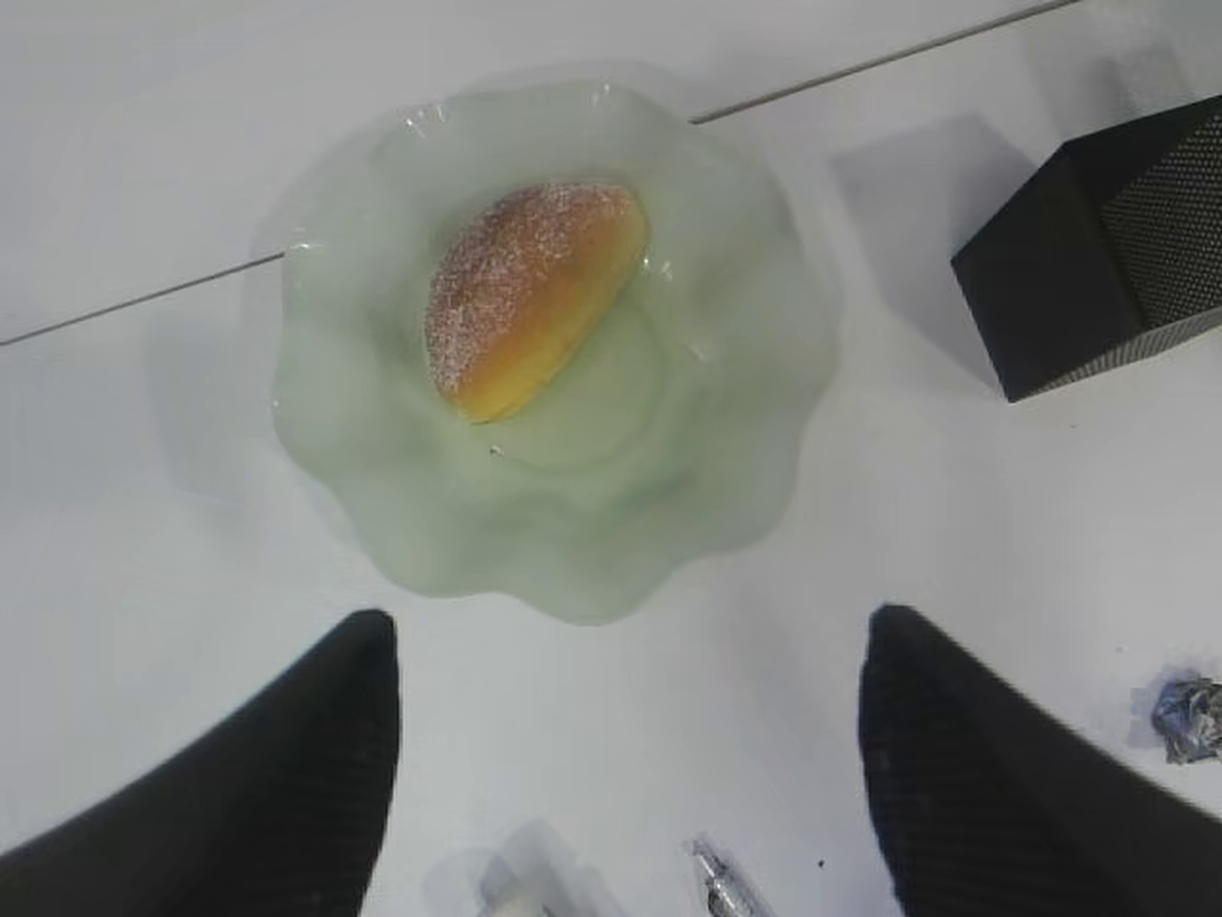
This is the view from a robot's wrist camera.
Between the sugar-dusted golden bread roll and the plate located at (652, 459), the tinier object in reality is the sugar-dusted golden bread roll.
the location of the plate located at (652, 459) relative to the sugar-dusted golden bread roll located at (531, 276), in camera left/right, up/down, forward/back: 0.048 m to the right, 0.072 m down and 0.050 m forward
